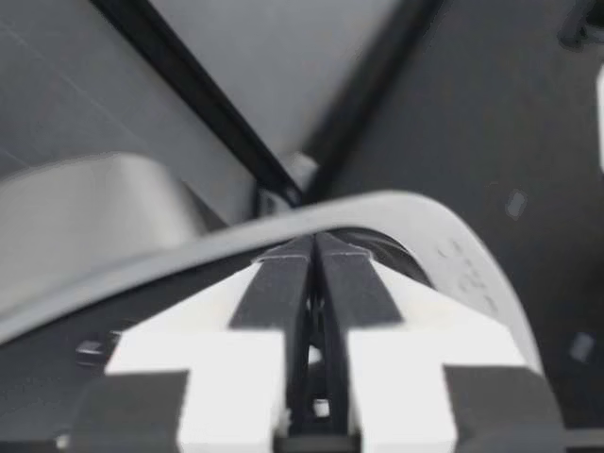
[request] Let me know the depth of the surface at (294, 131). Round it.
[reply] 50 cm
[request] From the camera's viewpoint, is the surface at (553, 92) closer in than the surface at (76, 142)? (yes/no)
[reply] No
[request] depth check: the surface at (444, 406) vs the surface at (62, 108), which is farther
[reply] The surface at (62, 108)
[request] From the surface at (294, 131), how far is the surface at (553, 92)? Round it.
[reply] 21 cm
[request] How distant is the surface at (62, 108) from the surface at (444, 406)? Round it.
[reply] 33 cm
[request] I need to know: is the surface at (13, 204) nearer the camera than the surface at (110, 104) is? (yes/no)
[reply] Yes
